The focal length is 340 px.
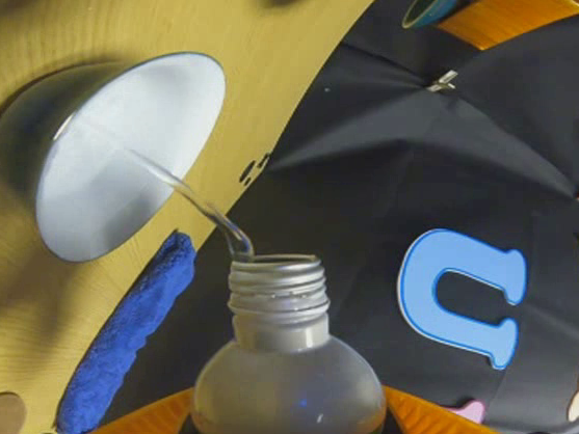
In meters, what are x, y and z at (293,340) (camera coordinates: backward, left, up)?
(-0.087, -0.001, -0.039)

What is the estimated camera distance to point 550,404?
0.48 meters

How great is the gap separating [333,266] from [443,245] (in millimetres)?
212

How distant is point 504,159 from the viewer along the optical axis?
557 mm

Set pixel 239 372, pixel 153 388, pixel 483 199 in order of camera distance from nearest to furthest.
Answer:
1. pixel 239 372
2. pixel 153 388
3. pixel 483 199

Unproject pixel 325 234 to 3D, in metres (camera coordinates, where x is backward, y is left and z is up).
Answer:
(-0.612, -0.068, -0.036)

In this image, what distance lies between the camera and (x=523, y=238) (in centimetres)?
54.3

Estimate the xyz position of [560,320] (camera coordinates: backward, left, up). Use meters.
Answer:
(-0.500, -0.590, -0.222)

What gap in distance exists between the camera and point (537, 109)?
530mm

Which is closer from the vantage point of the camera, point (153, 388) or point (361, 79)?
point (153, 388)

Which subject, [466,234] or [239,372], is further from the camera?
[466,234]

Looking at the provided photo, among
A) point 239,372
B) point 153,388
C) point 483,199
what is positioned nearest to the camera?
point 239,372

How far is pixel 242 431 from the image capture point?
75 mm

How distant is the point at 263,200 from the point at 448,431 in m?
0.58

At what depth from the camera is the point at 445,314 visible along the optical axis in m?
0.52

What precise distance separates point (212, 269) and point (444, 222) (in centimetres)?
43.4

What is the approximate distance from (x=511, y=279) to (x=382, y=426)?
599 mm

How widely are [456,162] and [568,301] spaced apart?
0.42 meters

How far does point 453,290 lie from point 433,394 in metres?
0.24

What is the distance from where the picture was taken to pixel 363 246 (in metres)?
0.60

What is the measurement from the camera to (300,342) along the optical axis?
0.287ft

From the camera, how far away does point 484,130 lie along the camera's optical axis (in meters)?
0.57
